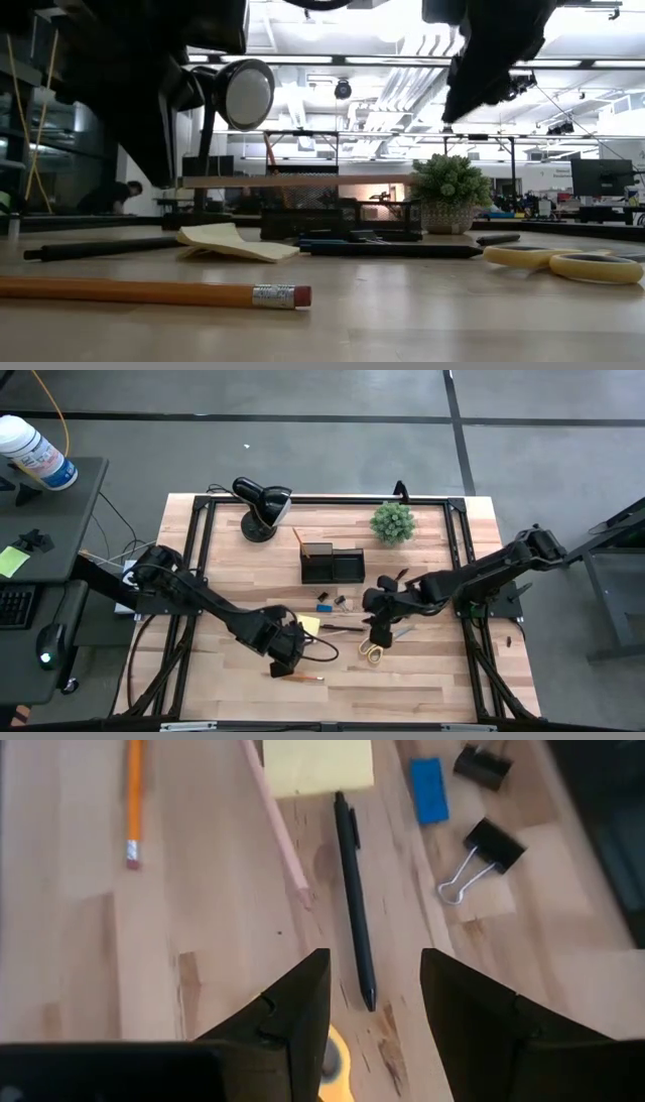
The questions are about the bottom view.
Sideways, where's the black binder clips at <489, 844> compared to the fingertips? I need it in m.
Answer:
0.077 m to the right
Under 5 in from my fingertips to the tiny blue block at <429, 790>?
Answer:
No
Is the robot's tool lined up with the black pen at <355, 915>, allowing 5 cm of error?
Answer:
Yes
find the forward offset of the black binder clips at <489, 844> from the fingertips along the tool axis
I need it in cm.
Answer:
About 12.6 cm
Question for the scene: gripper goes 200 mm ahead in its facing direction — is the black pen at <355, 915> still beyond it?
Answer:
No
